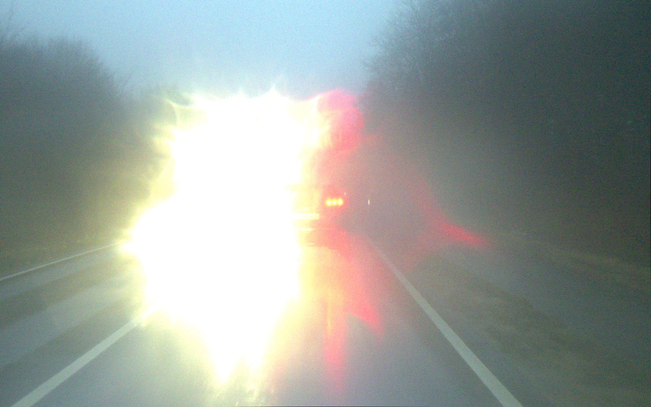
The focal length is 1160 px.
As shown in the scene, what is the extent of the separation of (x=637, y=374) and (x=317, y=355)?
1237 cm

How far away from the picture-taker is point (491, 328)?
1270 cm

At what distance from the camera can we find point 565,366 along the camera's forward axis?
397 inches

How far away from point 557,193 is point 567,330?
36211 mm

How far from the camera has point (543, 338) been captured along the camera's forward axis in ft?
39.0

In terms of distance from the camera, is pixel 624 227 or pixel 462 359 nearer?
pixel 462 359

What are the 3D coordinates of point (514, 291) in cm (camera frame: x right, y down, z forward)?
(261, 124, 1588)

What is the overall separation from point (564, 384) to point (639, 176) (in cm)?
3212

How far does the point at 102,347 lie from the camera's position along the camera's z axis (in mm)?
10404

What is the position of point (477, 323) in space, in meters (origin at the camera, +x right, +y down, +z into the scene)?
(1.74, 1.39, 13.12)

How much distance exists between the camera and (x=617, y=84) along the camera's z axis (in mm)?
37409

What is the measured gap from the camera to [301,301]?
2144 centimetres

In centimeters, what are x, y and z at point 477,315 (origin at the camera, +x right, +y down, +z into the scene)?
(187, 139, 1406)

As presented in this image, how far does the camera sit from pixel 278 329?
70.5 feet

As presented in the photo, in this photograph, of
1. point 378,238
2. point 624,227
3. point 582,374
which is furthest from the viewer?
point 624,227

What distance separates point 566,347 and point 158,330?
4.28 m

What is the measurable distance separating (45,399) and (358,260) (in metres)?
13.5

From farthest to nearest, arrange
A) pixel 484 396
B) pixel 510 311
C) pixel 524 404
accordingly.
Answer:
pixel 510 311
pixel 484 396
pixel 524 404

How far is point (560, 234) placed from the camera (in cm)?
4491

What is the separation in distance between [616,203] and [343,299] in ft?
61.2

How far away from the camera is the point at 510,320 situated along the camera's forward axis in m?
13.1

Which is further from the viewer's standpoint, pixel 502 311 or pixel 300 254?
pixel 300 254
